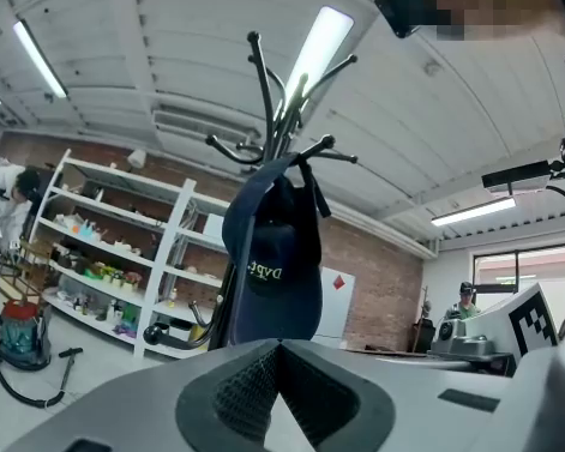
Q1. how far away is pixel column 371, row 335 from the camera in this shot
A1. I'd say 276 centimeters.

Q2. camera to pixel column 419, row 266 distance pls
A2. It's roughly 355 centimeters from the lens.

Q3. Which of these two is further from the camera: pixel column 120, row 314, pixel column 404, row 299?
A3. I'd go with pixel column 404, row 299.

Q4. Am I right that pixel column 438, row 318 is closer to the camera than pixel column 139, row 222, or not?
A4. no

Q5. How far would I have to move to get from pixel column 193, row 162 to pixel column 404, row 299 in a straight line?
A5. Best guess: 463 centimeters.

